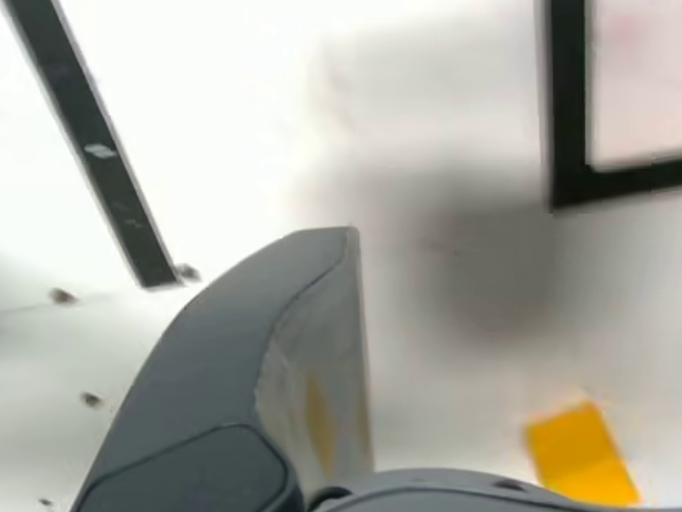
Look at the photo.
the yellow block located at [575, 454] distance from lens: 30.2cm.
